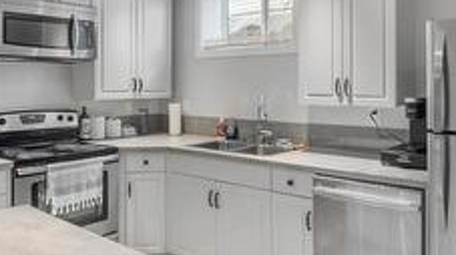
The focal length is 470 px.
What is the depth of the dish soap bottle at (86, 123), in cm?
398.7
